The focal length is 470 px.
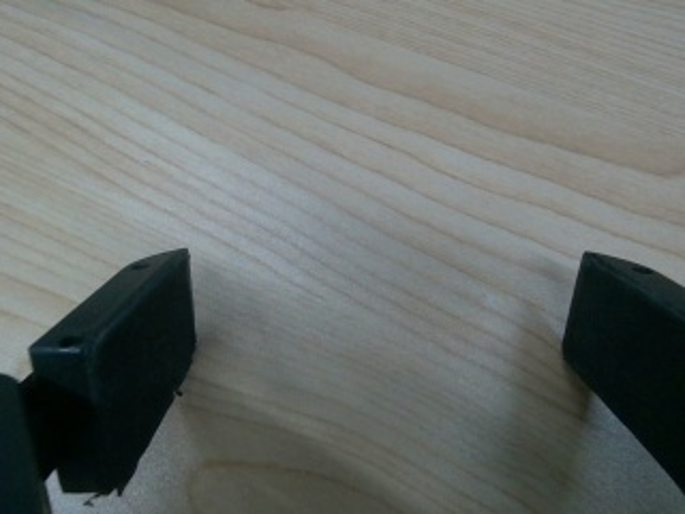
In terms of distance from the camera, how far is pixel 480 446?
94 mm

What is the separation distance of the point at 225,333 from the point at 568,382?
0.075 meters

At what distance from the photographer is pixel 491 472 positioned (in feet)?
0.301

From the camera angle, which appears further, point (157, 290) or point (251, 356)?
point (251, 356)

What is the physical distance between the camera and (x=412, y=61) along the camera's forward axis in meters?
0.144

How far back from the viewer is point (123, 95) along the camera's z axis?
5.40 inches

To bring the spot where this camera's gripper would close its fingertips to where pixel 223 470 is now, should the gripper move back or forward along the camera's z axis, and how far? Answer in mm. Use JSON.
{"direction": "back", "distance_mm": 21}

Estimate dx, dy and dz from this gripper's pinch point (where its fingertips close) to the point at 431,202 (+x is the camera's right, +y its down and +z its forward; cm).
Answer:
(1.6, -2.0, 0.8)

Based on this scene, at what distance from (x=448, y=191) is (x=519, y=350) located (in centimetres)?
4.3

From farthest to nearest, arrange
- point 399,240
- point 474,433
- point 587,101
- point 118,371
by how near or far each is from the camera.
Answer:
1. point 587,101
2. point 399,240
3. point 474,433
4. point 118,371

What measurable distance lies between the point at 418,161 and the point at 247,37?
7.2 centimetres

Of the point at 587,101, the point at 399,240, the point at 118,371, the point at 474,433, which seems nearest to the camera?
the point at 118,371

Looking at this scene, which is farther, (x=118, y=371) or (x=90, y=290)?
(x=90, y=290)

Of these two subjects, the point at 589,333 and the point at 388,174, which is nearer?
the point at 589,333

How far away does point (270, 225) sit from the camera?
0.117 m

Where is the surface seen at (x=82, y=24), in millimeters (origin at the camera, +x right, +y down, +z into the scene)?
(-86, -77, 152)

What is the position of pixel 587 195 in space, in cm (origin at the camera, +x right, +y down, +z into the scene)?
(6.4, -1.6, 12.2)

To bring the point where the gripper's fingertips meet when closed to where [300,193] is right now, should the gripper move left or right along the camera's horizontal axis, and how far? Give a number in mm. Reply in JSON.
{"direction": "left", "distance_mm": 17}

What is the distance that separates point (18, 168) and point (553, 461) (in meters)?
0.149

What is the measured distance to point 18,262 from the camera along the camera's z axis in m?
0.112

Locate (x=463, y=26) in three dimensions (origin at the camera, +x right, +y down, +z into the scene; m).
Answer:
(0.039, -0.075, 0.151)

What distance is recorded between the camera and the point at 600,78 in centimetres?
14.1

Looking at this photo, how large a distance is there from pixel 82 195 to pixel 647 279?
5.03 inches

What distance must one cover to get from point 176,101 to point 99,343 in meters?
0.097

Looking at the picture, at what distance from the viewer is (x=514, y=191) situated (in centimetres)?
12.2

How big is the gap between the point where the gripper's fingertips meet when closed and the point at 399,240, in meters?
0.013

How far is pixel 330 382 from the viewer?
9.9 centimetres
